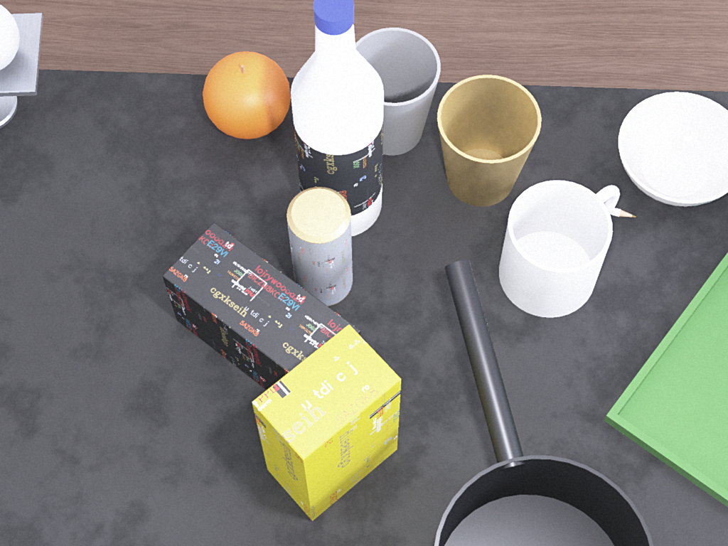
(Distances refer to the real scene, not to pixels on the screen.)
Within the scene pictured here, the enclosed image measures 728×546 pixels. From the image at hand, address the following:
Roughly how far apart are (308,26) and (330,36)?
139.8 cm

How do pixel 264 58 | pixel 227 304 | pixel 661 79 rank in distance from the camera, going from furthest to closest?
pixel 661 79 > pixel 264 58 > pixel 227 304

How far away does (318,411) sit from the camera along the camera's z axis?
0.977 m

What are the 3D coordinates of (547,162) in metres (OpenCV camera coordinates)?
(0.176, -0.106, 1.265)

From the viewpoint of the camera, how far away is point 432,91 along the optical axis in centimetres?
118.3

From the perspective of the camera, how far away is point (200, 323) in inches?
45.01

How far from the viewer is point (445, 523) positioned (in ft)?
3.378

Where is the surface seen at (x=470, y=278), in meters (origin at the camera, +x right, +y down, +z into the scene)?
(0.087, 0.004, 1.077)

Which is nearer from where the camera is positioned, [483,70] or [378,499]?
[378,499]

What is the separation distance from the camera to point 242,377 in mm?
1170

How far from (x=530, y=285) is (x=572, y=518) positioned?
0.202 metres

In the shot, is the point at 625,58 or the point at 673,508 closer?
the point at 673,508

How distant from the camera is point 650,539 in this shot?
3.310 ft

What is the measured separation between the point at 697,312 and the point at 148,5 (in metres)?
1.469

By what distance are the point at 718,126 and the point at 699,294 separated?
174 millimetres

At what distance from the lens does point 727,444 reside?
113.8 centimetres

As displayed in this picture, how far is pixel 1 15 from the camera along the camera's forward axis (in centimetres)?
116.3
